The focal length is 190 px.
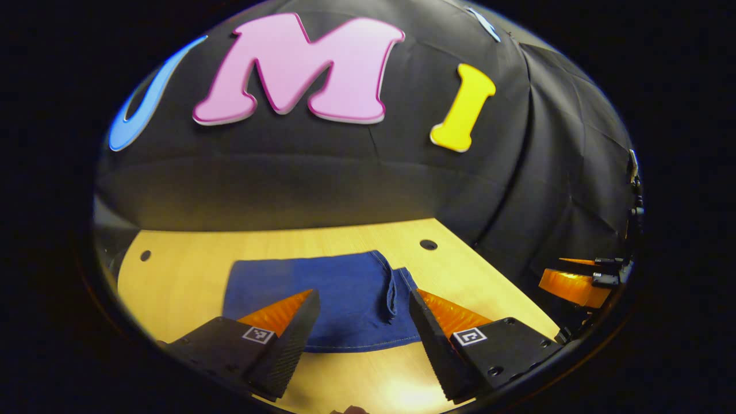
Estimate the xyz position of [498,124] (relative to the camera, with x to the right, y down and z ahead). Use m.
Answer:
(0.356, -0.266, 0.352)

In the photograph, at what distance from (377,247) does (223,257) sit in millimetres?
371

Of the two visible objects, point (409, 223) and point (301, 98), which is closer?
point (301, 98)

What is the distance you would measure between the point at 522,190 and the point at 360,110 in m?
0.57

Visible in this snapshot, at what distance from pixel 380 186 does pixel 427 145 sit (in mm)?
147

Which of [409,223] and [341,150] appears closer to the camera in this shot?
[341,150]

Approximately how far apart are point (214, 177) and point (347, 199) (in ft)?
0.99

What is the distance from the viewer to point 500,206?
51.8cm

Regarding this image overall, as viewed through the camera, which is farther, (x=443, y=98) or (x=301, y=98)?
(x=443, y=98)

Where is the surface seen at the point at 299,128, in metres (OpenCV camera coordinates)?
(-0.111, -0.153, 0.260)

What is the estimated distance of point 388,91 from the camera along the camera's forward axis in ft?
0.80

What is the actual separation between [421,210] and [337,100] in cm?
39.9

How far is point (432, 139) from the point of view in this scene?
34.8cm

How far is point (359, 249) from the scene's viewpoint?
41.6cm

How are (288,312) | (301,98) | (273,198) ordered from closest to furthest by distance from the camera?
1. (288,312)
2. (301,98)
3. (273,198)

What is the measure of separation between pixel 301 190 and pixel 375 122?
210 millimetres

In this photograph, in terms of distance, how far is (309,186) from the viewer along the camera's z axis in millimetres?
357

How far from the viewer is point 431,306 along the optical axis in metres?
0.10

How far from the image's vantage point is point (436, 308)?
98 mm

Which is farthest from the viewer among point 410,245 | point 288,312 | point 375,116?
point 410,245

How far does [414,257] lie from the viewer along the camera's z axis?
1.356 feet

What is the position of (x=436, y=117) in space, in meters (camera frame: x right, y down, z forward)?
(0.141, -0.216, 0.309)

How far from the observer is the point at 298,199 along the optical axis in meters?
0.37
